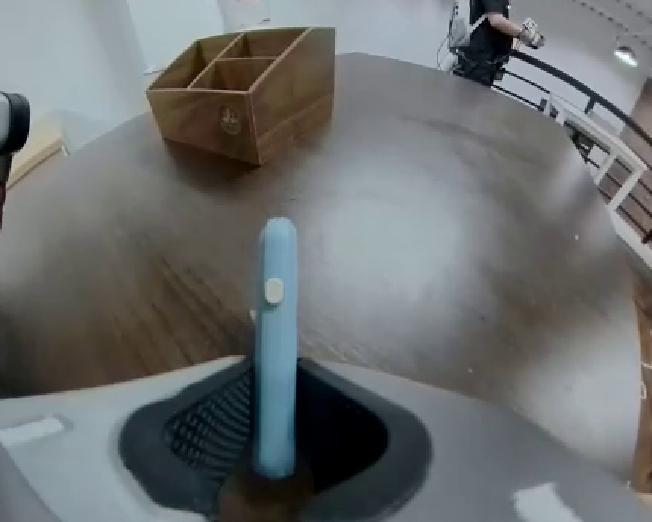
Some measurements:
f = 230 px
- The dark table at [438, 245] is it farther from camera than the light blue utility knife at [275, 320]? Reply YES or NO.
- YES
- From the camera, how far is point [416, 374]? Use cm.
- About 12.0 centimetres
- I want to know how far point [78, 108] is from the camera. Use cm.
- About 68.5 centimetres
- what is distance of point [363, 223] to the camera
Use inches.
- About 7.0 inches
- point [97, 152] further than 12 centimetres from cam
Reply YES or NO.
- YES
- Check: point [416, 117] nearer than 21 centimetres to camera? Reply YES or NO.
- NO
